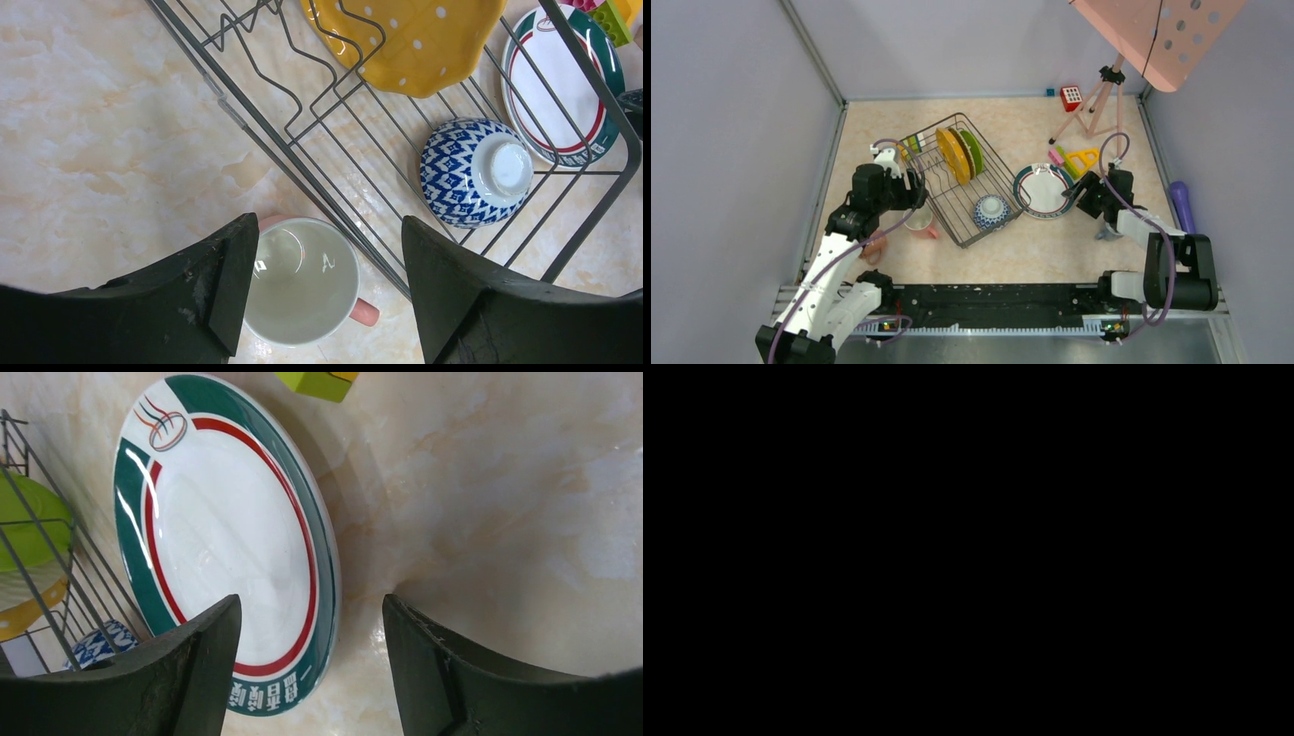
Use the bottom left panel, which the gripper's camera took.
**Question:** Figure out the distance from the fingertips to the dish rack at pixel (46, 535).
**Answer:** Roughly 29.1 centimetres.

